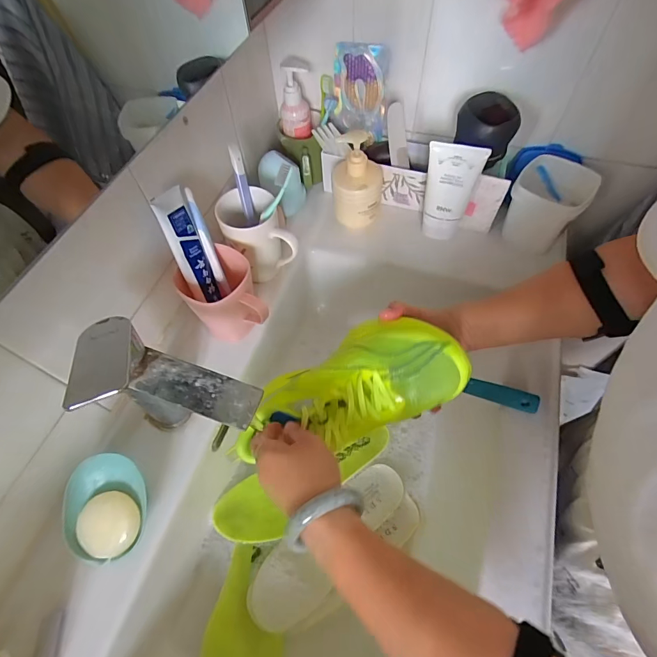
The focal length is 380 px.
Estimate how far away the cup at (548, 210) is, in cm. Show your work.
Edge pixels: (569, 160), (524, 249)
True span ~ 14.6 cm
Apparent span = sqrt((569 - 524)**2 + (249 - 160)**2) = 100 px
Depth = focal length * true span / apparent span = 380 * 14.6 / 100 = 55.5 cm
